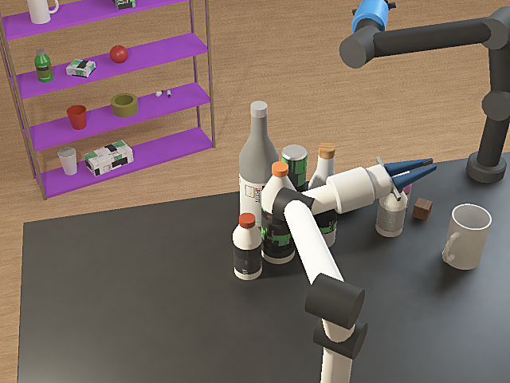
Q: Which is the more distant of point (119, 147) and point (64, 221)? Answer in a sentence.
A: The farther one is point (119, 147).
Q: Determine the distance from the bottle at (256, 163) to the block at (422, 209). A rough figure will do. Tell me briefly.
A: Roughly 0.4 m in a straight line.
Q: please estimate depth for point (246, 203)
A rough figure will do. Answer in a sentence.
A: Point (246, 203) sits about 1.4 m away.
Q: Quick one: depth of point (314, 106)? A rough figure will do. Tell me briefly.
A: Estimated at 3.4 m.
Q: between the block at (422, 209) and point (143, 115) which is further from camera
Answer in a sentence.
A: My answer is point (143, 115).
